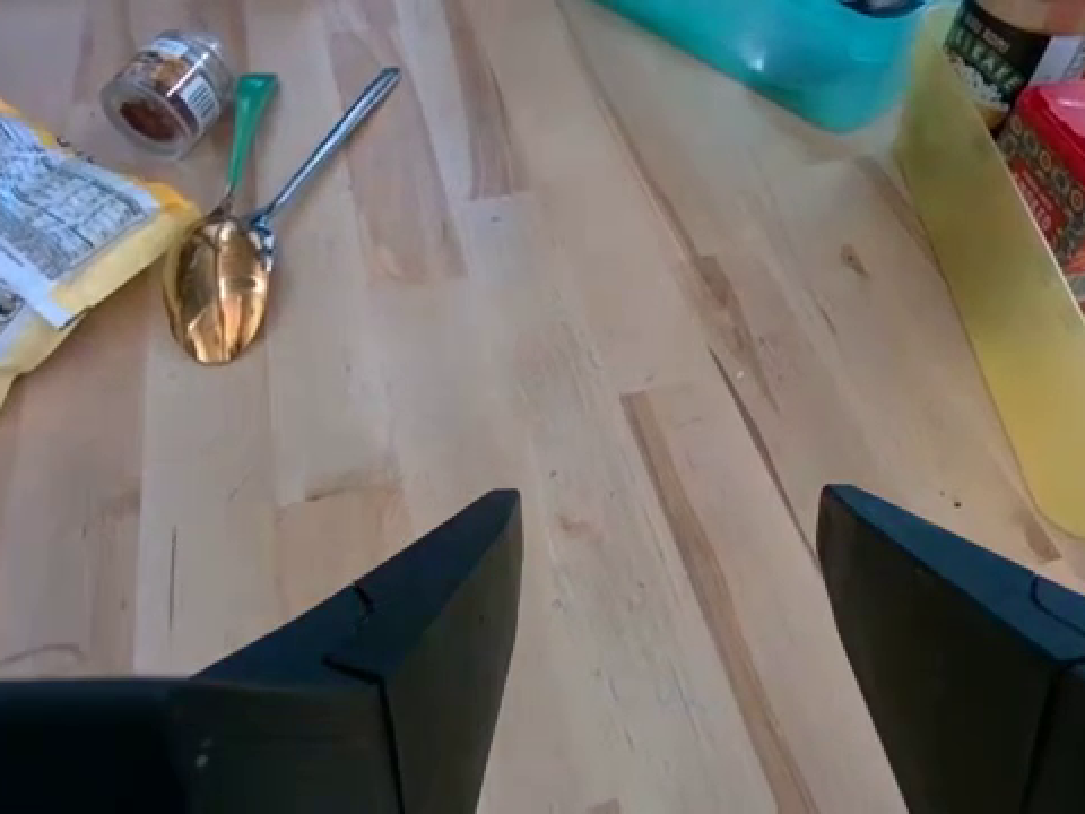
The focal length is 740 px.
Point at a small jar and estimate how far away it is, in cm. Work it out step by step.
Location: (166, 98)
Edge pixels: (128, 136), (221, 44)
Size in the image = √((221 - 128)² + (136 - 44)²) = 131 px
Real size ≈ 6.4 cm
Depth = focal length × real size / size in the image = 740 × 6.4 / 131 = 36.2 cm
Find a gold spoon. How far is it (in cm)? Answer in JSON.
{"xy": [218, 292], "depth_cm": 30.0}
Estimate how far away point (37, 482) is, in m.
0.26
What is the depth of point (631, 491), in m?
0.27
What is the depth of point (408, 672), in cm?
6.2
